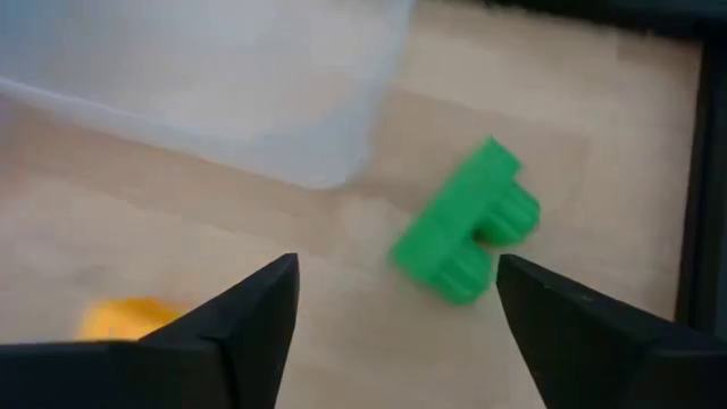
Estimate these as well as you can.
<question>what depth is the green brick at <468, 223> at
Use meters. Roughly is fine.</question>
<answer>The camera is 0.16 meters from the green brick at <468, 223>.</answer>
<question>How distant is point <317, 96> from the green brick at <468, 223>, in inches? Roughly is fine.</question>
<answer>They're about 4 inches apart.</answer>
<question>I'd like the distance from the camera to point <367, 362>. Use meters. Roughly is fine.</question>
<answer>0.18 meters, roughly.</answer>
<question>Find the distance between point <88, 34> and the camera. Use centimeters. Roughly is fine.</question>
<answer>It's about 22 centimeters away.</answer>
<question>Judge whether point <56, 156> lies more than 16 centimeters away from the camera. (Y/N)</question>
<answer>Y</answer>
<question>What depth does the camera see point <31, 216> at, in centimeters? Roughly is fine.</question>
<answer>Roughly 20 centimeters.</answer>
